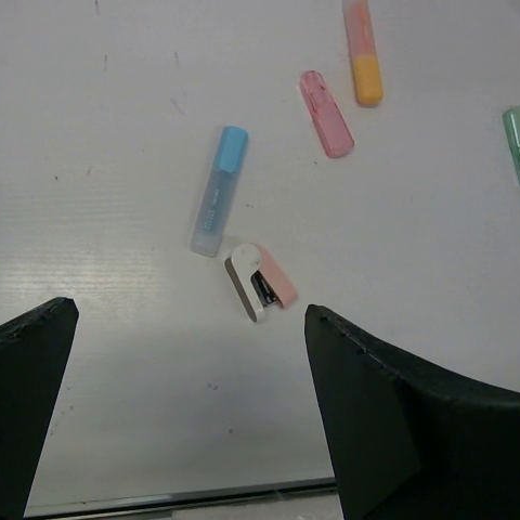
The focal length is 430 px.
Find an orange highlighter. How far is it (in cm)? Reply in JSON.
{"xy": [358, 16], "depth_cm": 40.6}
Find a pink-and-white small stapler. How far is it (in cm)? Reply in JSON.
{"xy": [261, 284], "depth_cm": 35.1}
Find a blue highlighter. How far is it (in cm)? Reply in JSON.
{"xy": [218, 199], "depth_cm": 36.5}
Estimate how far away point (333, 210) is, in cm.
39.1
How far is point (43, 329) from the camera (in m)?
0.123
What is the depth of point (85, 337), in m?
0.347
